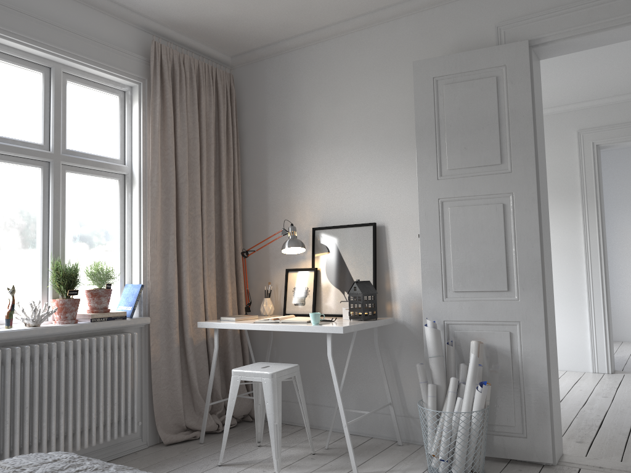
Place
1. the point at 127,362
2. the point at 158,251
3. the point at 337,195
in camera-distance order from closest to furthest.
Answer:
the point at 127,362 → the point at 158,251 → the point at 337,195

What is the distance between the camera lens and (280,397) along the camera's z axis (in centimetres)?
302

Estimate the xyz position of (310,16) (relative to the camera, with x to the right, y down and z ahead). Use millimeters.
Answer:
(-35, -1463, 3672)

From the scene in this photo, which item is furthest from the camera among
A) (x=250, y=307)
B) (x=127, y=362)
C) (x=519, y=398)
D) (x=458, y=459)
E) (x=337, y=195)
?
(x=250, y=307)

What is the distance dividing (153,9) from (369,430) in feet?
10.1

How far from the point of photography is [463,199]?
125 inches

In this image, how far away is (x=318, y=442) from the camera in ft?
11.4

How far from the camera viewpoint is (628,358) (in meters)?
6.40

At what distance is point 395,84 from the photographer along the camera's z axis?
3.59m

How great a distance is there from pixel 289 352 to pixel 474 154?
6.20ft

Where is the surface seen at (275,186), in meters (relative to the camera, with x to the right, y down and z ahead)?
(-0.30, -0.36, 4.09)

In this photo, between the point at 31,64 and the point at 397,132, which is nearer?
the point at 31,64

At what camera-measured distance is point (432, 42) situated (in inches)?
136

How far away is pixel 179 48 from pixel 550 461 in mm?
3544

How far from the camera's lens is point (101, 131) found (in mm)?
3493

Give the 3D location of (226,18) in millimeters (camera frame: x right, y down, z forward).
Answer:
(-598, -1449, 3667)

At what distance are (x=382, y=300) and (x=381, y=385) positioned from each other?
1.78 ft

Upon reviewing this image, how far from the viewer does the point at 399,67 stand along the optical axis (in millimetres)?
3575

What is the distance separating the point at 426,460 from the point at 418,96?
6.99 ft

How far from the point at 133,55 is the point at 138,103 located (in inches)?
11.9

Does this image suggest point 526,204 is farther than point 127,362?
No

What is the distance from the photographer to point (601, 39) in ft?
9.94

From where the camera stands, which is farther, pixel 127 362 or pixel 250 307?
pixel 250 307
